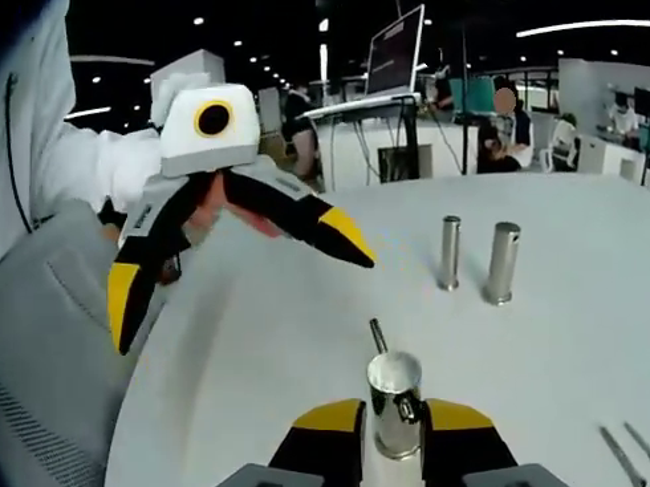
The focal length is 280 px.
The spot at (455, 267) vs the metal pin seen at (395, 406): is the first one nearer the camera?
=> No
